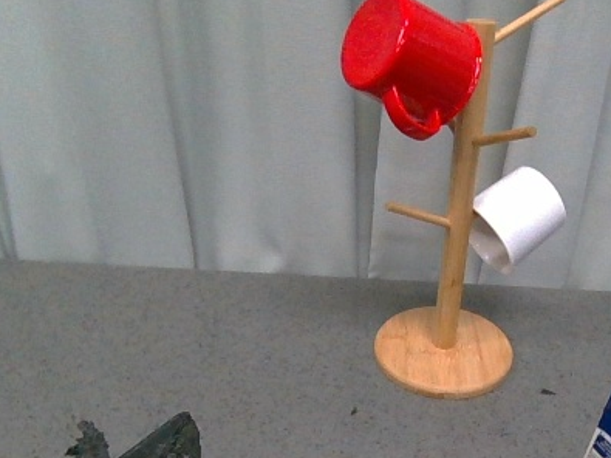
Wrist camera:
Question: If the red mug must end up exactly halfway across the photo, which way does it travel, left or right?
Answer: Left.

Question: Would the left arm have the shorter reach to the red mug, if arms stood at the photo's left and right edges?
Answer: No.

